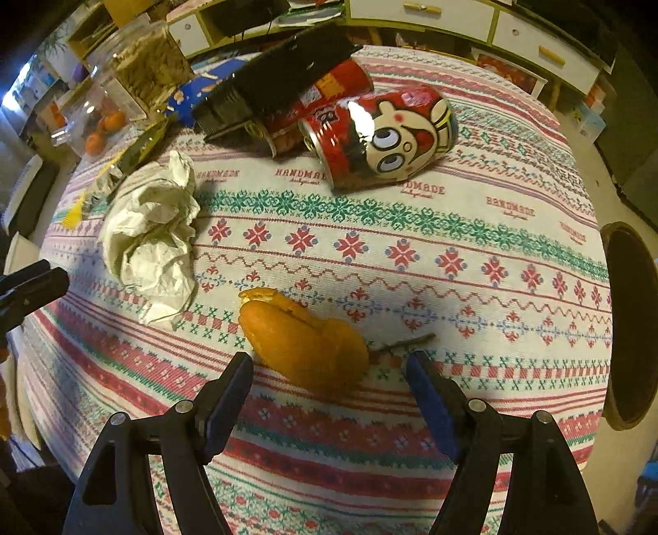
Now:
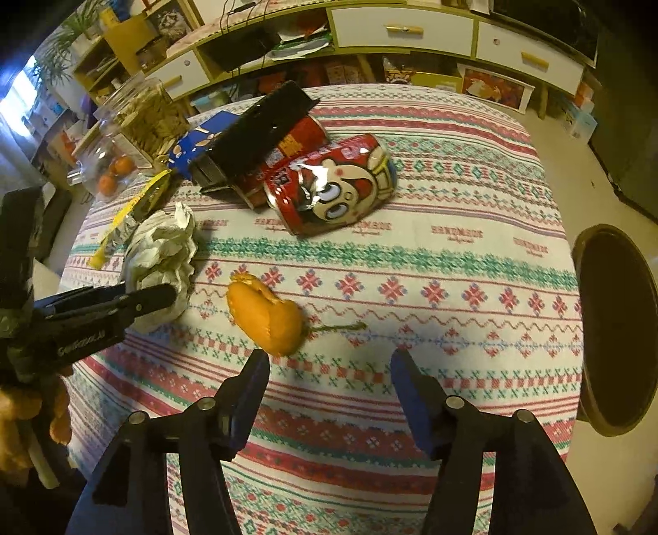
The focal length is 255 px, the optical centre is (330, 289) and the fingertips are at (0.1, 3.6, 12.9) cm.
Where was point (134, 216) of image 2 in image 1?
[120, 168]
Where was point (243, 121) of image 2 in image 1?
[275, 52]
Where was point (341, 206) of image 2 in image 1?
[397, 158]
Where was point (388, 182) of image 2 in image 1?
[448, 140]
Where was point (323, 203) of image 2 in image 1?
[378, 150]
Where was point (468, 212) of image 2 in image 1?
[519, 187]
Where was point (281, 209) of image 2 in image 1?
[326, 151]
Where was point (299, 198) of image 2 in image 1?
[349, 140]
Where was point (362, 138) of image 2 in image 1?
[422, 87]
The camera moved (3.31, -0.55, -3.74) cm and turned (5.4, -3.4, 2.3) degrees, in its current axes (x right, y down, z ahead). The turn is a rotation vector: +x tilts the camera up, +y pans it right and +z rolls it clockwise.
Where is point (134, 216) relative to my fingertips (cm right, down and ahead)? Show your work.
In image 1: (120, 168)
Lens distortion: too large to triangulate
Estimated depth ≈ 20.0 cm
Right of the camera ≈ -20.7 cm
Down from the camera ≈ -7.7 cm
From the fingertips = (right, down, depth) - fingertips = (-20.7, -7.7, 20.0) - (0.1, 3.6, 12.9) = (-20.8, -11.3, 7.1) cm
Would closing now pinch that exact spot? no
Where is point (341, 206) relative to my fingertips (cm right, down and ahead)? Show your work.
In image 1: (397, 158)
Lens distortion: too large to triangulate
Estimated depth ≈ 16.0 cm
Right of the camera ≈ 0.7 cm
Down from the camera ≈ -5.4 cm
From the fingertips = (right, down, depth) - fingertips = (0.7, -5.4, 16.0) - (0.1, 3.6, 12.9) = (0.6, -9.0, 3.1) cm
Would closing now pinch that exact spot? no
